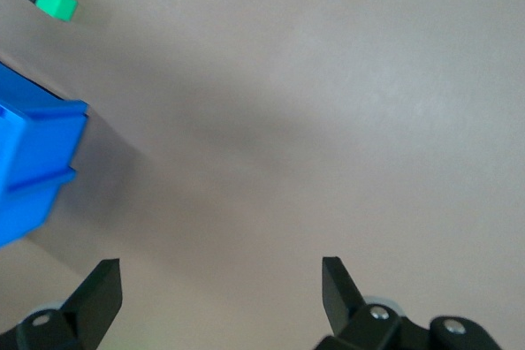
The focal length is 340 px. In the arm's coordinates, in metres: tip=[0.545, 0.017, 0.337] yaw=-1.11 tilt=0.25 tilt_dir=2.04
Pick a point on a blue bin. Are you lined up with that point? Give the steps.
Blue bin: pixel (19, 131)
Where the gripper would land: (292, 153)
Error right in the image ~ -0.319 m
Error up in the image ~ 0.041 m
Image right, in the arm's axes = (cos(yaw), sin(yaw)) = (cos(-1.11), sin(-1.11)) = (0.445, -0.896)
Image up, in the arm's axes = (-sin(yaw), cos(yaw)) = (0.896, 0.445)
Move = error right * image right + error up * image up = -0.319 * (0.445, -0.896) + 0.041 * (0.896, 0.445) = (-0.105, 0.304) m
New position = tip + move = (0.545, 0.017) + (-0.105, 0.304) = (0.440, 0.321) m
Distance to move = sqrt((-0.105)**2 + 0.304**2) = 0.322 m
Lined up (within 0.02 m)? 0.322 >= 0.02, so no
